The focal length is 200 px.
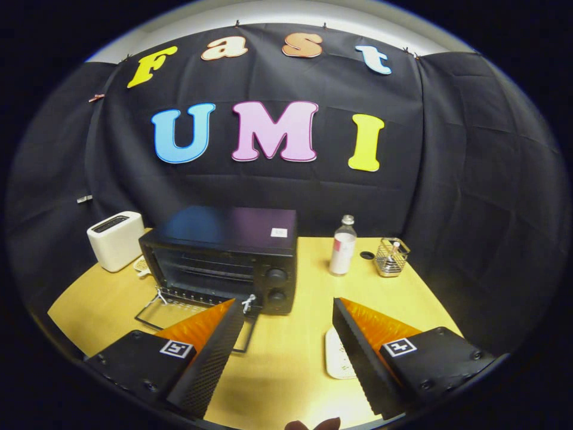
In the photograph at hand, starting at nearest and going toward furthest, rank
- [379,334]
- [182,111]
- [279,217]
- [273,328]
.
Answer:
[379,334] → [273,328] → [279,217] → [182,111]

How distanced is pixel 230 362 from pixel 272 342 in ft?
0.328

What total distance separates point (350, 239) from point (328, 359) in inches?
13.55

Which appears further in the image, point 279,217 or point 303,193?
point 303,193

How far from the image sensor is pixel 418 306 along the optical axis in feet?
1.149

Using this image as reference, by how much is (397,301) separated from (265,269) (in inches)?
13.65

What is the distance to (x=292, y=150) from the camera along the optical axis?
77.9cm

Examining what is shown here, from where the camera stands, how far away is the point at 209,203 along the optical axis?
0.846m

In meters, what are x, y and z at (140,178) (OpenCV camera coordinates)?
(-0.715, -0.216, 0.750)

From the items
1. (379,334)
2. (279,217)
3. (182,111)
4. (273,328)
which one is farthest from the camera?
(182,111)

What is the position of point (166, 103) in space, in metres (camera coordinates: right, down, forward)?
(-0.574, -0.625, 0.650)

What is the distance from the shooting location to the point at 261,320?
367 mm

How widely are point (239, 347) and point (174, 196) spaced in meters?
0.801

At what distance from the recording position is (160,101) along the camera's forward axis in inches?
25.22

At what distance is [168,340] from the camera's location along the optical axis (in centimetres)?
6.3

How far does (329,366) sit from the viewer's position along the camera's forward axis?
0.233 meters

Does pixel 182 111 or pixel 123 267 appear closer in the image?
pixel 123 267

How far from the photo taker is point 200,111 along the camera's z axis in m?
0.692

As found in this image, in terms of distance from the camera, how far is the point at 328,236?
924mm

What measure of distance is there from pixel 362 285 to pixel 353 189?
0.527 m

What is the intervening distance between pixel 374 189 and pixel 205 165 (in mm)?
784

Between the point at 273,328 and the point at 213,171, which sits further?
the point at 213,171

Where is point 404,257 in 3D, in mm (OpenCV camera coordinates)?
(339, 135, 478)
